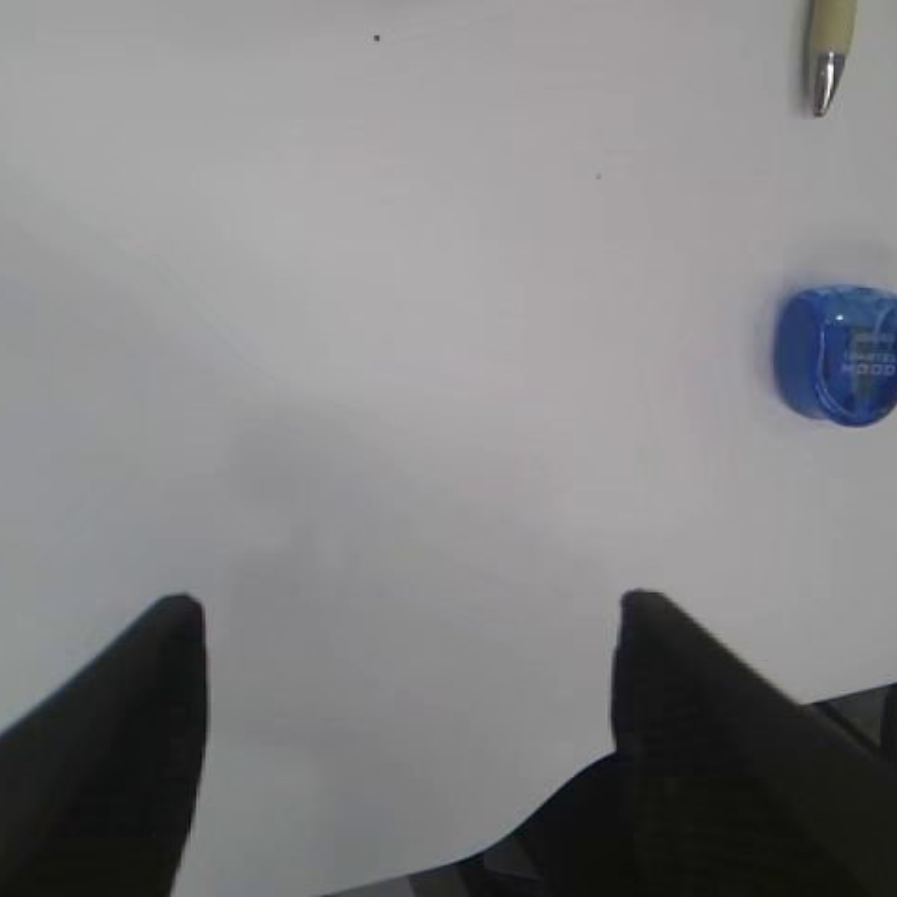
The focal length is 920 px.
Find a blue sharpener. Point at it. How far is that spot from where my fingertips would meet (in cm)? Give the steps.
Where the fingertips would meet: pixel (412, 660), depth ≈ 12.0 cm
Blue sharpener: pixel (849, 354), depth ≈ 26.0 cm
Ahead = object depth − fingertip depth = 26.0 − 12.0 = 14.0 cm
Right of the fingertips ≈ 12.5 cm
Down from the fingertips ≈ -5.0 cm
Total distance = √(ahead² + right² + down²) = √(14.0² + 12.5² + (-5.0)²) = 19.4 cm
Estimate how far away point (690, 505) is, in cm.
28.0
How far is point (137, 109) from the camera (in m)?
0.227
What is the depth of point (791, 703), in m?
0.090
